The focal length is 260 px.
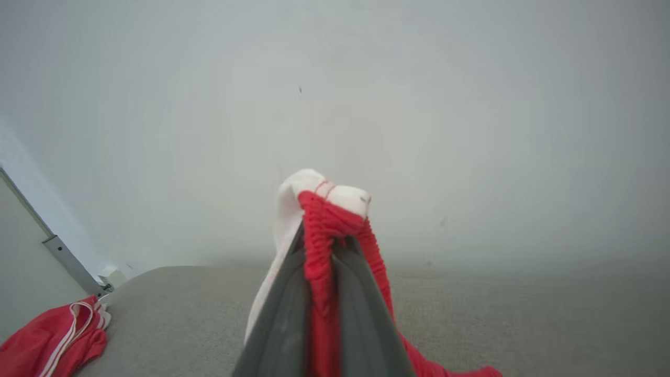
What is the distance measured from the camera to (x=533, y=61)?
274 millimetres

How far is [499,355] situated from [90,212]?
3.521 ft

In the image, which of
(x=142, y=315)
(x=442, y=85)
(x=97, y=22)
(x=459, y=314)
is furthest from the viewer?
(x=97, y=22)

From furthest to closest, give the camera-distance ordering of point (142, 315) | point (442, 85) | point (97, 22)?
point (97, 22)
point (142, 315)
point (442, 85)

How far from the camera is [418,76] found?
31.8cm

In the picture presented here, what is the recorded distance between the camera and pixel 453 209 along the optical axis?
1.289ft

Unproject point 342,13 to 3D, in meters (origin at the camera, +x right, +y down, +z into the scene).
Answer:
(0.009, -0.212, 0.311)

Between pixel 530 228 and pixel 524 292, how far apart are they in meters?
0.14

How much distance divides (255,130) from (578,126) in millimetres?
446

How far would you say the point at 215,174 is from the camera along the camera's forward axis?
0.52m

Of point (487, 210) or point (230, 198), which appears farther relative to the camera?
point (230, 198)

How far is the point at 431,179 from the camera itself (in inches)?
14.96

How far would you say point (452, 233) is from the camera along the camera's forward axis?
413 mm

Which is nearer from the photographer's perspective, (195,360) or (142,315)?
(195,360)

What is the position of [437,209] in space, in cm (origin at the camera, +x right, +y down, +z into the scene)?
(16.0, 3.6, 40.1)

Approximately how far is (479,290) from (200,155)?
51.5cm

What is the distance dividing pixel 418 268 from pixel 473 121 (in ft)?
0.91

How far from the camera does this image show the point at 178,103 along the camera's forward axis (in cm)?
46.3

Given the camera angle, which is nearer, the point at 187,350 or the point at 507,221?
the point at 187,350

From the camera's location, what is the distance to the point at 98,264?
89.5 cm

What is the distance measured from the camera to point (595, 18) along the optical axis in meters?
0.24

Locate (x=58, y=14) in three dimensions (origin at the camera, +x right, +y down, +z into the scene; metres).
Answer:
(-0.529, -0.329, 0.450)

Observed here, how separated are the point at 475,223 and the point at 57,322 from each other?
2.024ft
